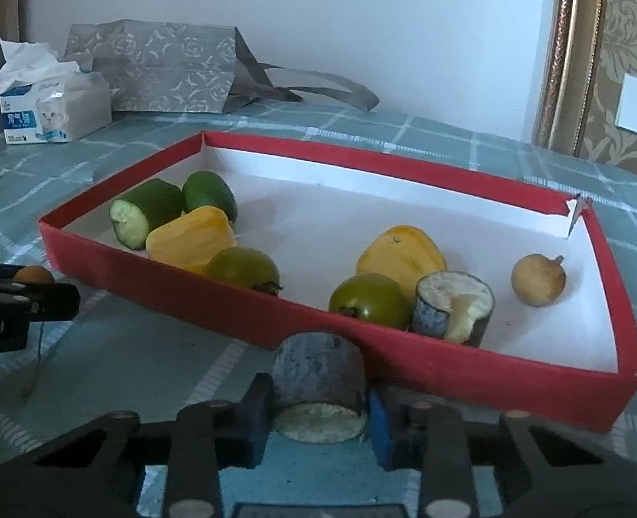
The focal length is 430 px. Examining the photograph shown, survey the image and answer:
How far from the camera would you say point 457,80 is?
706 millimetres

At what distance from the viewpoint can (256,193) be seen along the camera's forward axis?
33.3 cm

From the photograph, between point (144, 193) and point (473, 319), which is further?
point (144, 193)

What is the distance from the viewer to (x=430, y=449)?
0.075m

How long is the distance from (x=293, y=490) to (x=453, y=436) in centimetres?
8.0

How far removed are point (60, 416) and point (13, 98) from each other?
0.490 meters

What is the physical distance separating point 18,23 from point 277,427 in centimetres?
130.9

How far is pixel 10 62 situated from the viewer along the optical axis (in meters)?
0.429

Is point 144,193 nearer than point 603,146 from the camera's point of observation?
Yes

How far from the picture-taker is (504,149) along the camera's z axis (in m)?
0.520

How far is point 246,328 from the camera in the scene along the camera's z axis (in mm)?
192

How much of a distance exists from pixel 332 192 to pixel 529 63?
553 mm

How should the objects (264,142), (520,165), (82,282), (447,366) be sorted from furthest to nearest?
(520,165) > (264,142) > (82,282) > (447,366)

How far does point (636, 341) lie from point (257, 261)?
0.585 feet

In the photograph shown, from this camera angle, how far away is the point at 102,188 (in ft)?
0.879

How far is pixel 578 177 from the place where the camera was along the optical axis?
1.496ft

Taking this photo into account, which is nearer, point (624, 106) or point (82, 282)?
point (82, 282)

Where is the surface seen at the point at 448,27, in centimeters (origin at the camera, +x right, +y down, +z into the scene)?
(22.4, -40.4, 66.6)

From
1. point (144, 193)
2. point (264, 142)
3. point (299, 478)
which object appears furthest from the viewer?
point (264, 142)

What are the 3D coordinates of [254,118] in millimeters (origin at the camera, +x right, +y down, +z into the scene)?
(-78, -174, 520)

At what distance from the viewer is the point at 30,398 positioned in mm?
153

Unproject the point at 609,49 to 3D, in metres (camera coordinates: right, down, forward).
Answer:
(0.448, -0.330, 0.512)

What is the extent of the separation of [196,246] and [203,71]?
392mm
